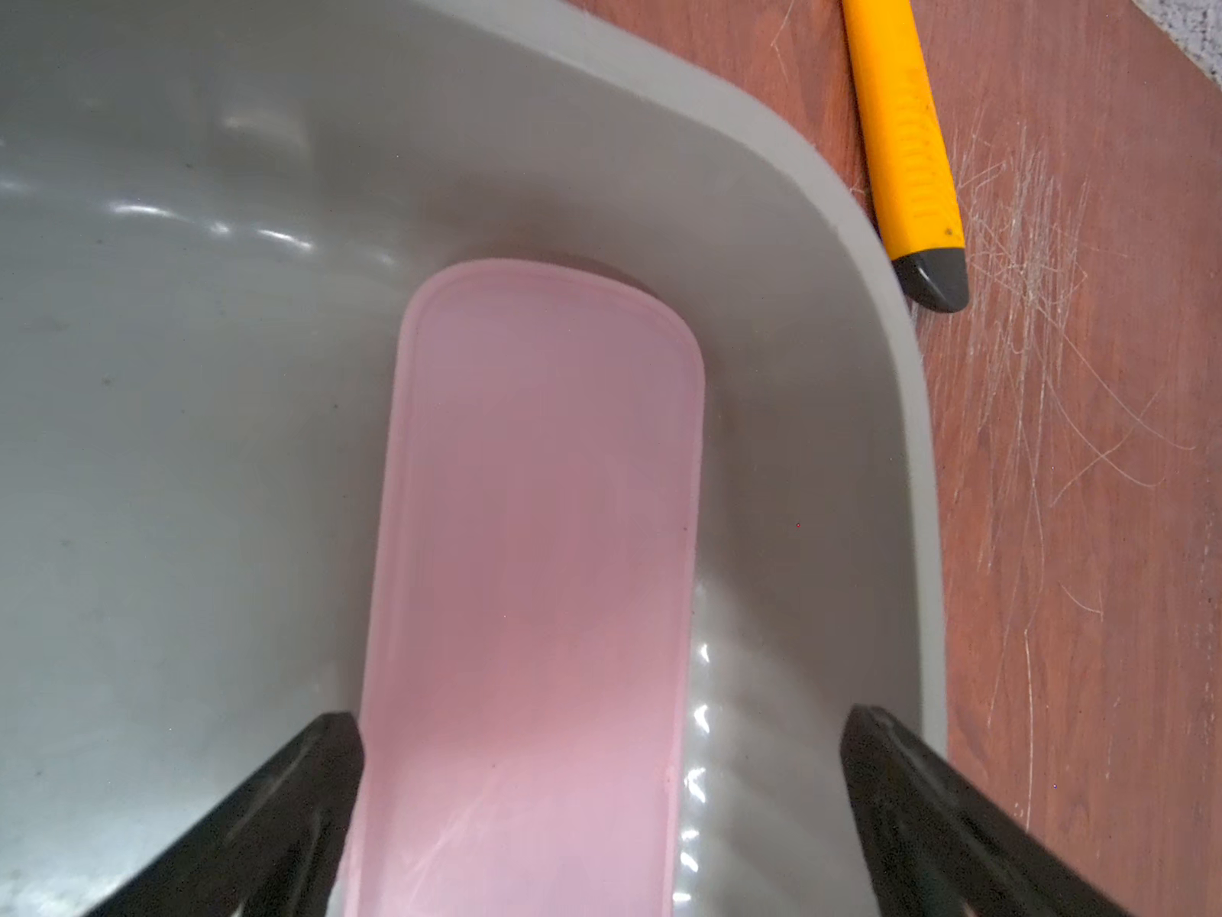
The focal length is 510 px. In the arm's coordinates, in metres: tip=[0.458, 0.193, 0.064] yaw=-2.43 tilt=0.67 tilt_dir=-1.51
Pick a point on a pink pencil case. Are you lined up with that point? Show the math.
Pink pencil case: at (530, 556)
Spot straight below the gripper: (554, 682)
Offset right in the picture: about -0.007 m
Offset up in the picture: about 0.029 m
Picture right, in the arm's axes = (cos(yaw), sin(yaw)) = (cos(-2.43), sin(-2.43)) = (-0.757, -0.653)
Picture up, in the arm's axes = (-sin(yaw), cos(yaw)) = (0.653, -0.757)
Move = offset right * picture right + offset up * picture up = -0.007 * (-0.757, -0.653) + 0.029 * (0.653, -0.757) = (0.024, -0.017) m
Goal = tip + move = (0.458, 0.193) + (0.024, -0.017) = (0.482, 0.176) m
Distance to move = sqrt(0.024^2 + (-0.017)^2) = 0.029 m
Lined up (within 0.02 m)? 0.029 >= 0.02, so no
